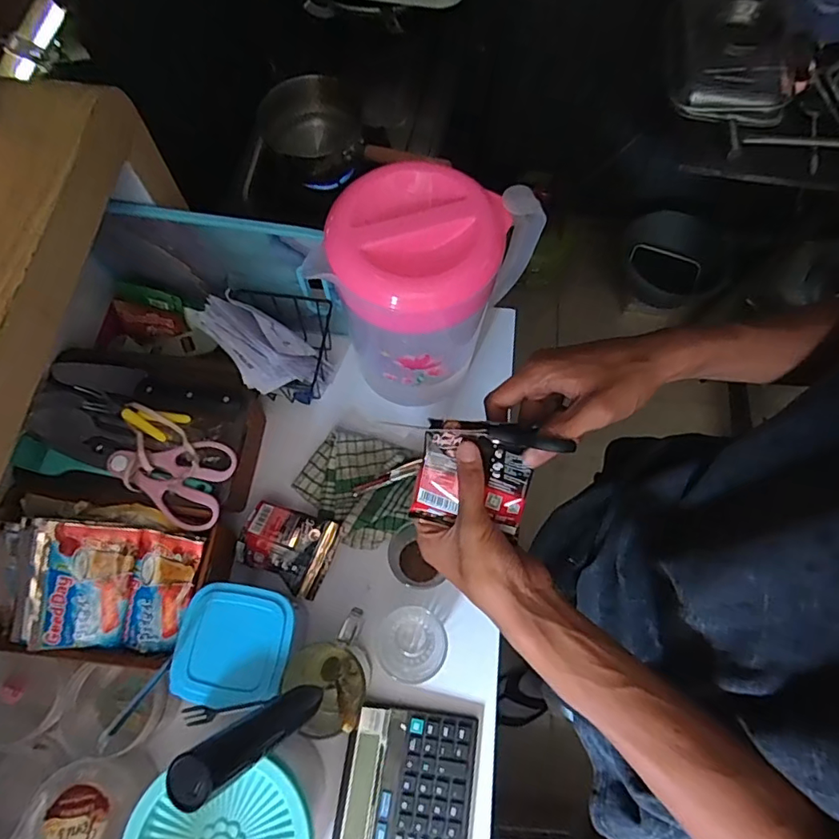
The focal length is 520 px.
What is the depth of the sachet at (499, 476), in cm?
39.8
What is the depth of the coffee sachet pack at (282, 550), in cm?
57.6
